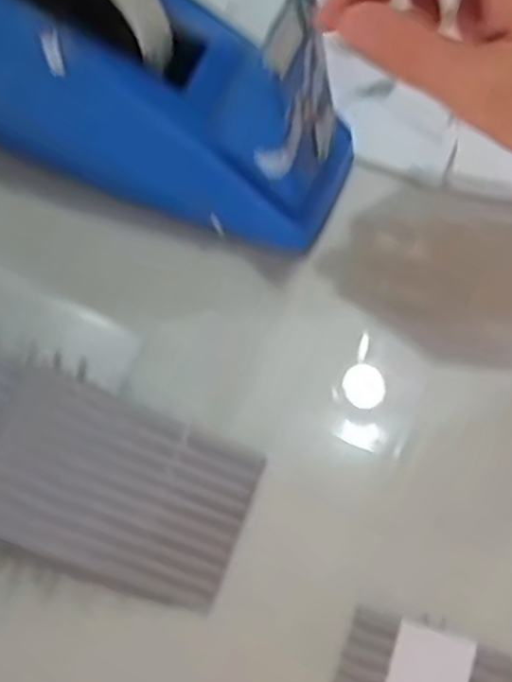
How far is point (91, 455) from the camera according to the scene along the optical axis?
330 millimetres

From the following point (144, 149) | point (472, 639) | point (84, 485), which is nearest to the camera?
point (472, 639)

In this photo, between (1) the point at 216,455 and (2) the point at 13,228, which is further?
(2) the point at 13,228

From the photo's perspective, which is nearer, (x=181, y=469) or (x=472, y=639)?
(x=472, y=639)

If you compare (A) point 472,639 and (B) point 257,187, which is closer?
(A) point 472,639

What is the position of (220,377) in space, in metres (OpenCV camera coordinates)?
(-0.017, 0.019, 0.354)

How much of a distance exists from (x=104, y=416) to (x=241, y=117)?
0.470 feet

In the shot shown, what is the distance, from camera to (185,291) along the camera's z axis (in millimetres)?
374

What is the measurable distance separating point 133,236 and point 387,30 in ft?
0.557

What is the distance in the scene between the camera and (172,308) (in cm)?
37.0

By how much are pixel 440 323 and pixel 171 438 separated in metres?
0.146

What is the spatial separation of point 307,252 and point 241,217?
0.037 metres

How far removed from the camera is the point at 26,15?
33.6cm

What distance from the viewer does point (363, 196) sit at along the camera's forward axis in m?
0.383

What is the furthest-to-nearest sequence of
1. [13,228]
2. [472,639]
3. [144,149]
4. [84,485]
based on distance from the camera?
1. [13,228]
2. [144,149]
3. [84,485]
4. [472,639]

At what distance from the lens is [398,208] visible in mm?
380

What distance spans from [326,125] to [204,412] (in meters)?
0.143

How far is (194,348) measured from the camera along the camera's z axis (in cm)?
36.1

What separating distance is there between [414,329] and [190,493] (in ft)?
0.454

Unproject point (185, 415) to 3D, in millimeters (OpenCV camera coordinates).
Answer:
(-33, 37, 344)

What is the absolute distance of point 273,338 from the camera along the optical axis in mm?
363

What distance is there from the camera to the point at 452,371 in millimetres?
352

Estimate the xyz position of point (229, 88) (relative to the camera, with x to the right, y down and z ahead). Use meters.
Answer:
(-0.009, -0.100, 0.318)
